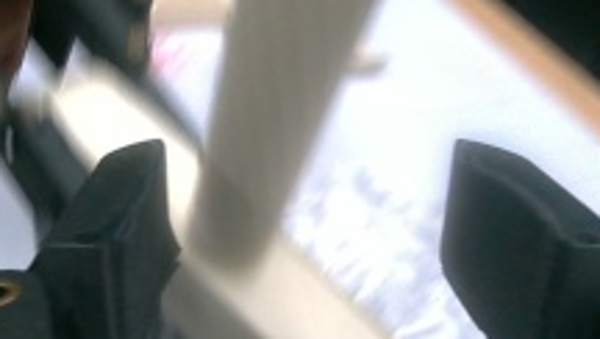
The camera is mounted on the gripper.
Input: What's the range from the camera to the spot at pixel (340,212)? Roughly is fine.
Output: About 360mm
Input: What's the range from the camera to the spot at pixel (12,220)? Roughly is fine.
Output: About 295mm
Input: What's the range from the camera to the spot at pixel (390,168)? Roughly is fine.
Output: About 403mm
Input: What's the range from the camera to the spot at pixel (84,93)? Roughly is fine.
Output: About 156mm
